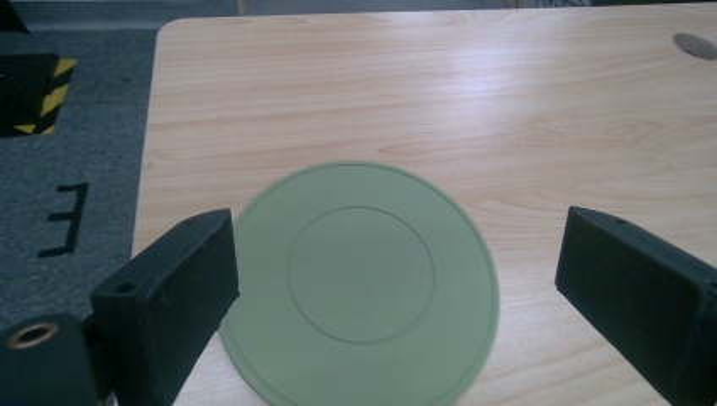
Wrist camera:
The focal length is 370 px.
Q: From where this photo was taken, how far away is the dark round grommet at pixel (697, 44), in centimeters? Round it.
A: Approximately 40 centimeters.
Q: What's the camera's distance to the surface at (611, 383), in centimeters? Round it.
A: Approximately 19 centimeters.
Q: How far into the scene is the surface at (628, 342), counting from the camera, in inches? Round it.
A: Approximately 3 inches.
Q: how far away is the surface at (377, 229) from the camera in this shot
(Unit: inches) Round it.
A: Approximately 9 inches.
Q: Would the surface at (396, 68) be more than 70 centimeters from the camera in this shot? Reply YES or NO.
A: NO.
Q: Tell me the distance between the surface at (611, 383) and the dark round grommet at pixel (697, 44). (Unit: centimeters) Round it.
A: Approximately 41 centimeters.
